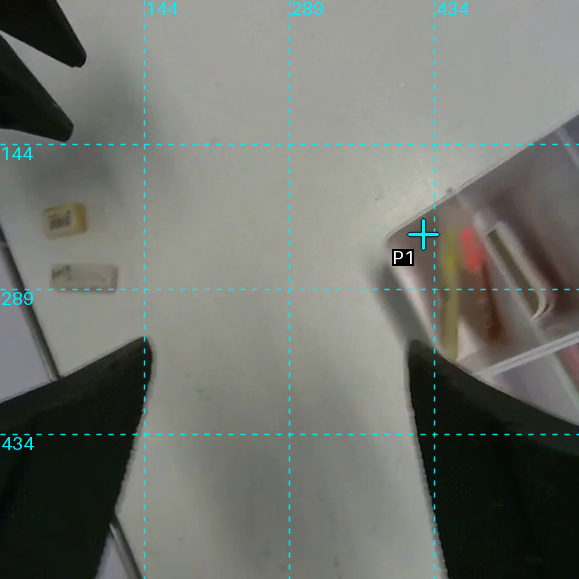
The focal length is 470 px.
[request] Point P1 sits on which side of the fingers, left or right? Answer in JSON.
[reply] {"value": "right"}
